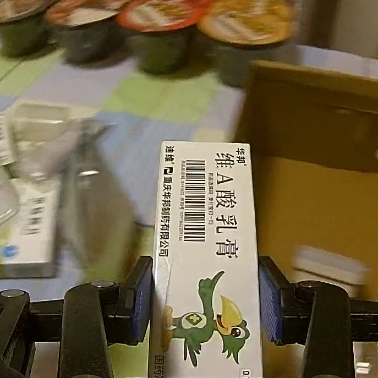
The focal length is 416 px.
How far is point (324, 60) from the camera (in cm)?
69.0
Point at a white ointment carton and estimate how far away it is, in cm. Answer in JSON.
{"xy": [207, 260], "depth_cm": 13.3}
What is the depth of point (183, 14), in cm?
60.3
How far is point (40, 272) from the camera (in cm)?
36.8
